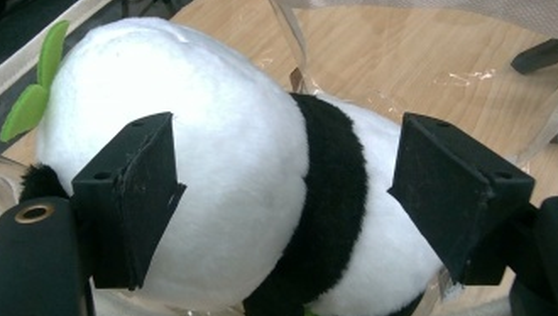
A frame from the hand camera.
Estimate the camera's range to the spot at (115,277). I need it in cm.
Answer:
7.7 cm
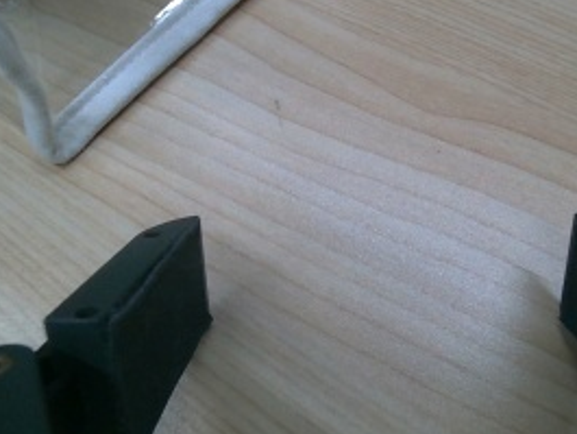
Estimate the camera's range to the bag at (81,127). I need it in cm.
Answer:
13.2 cm
